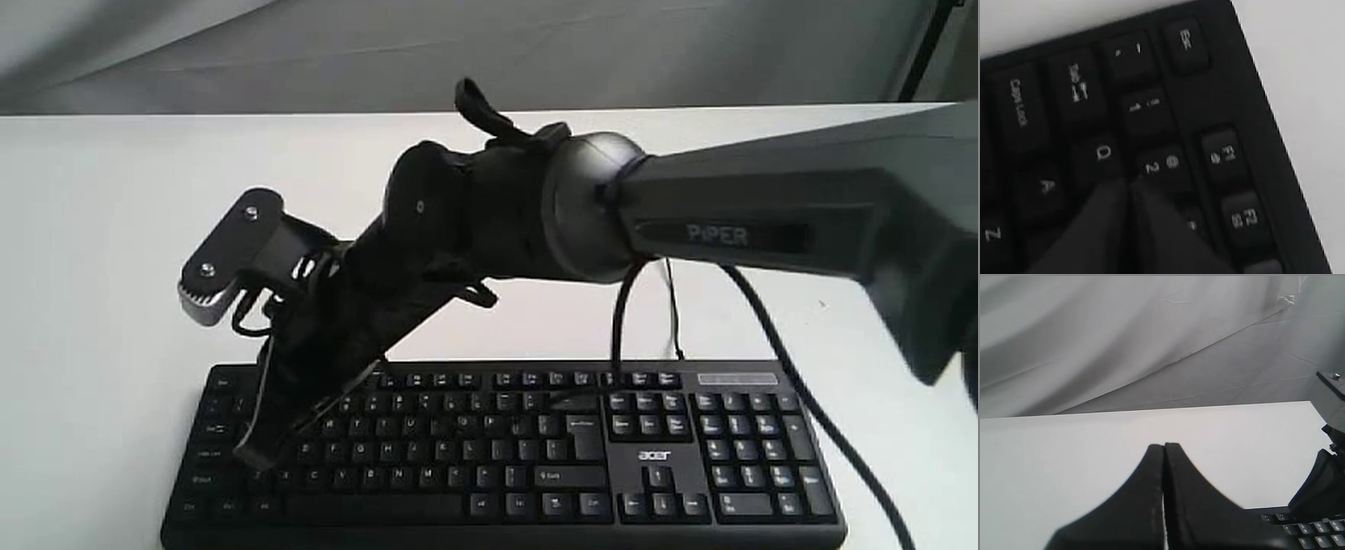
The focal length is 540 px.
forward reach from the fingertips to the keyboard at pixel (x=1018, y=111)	5.9 centimetres
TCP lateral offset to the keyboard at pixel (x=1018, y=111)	3.4 centimetres to the left
